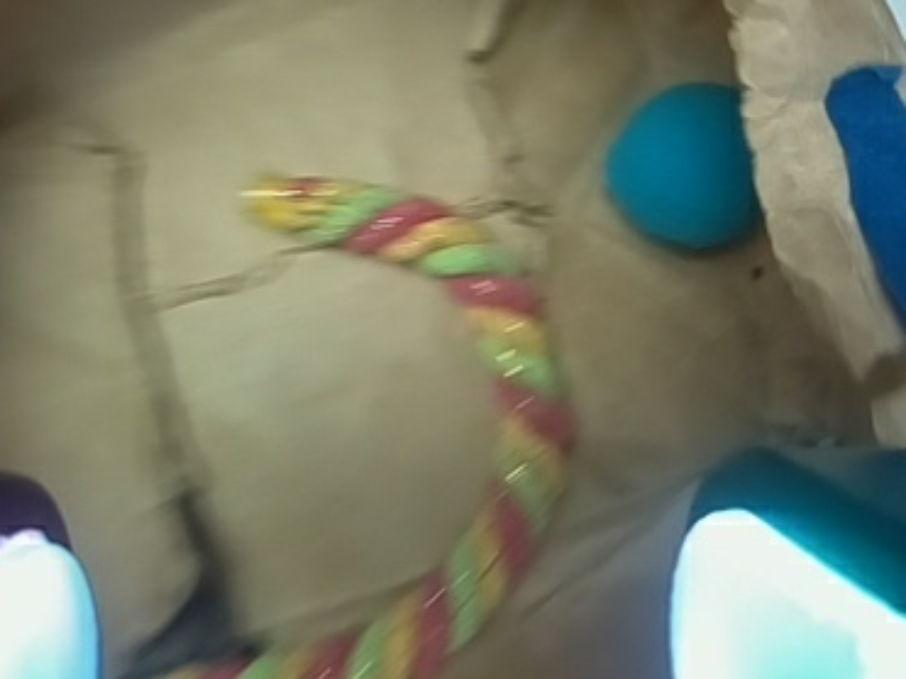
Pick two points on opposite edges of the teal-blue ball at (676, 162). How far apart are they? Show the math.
True size ≈ 4.0 cm
Edge pixels: (662, 90), (695, 253)
Size in pixels = √((695 − 662)² + (253 − 90)²) = 166 px
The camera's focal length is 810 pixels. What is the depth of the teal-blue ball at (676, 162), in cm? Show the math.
Depth = focal length × true size ÷ size in pixels = 810 × 4.0 ÷ 166 = 19.5 cm
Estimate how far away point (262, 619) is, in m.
0.210
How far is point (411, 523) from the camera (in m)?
0.211
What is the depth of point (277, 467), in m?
0.213
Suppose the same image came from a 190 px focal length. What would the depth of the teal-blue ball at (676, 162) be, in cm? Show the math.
Depth = focal length × true size ÷ size in pixels = 190 × 4.0 ÷ 166 = 4.6 cm
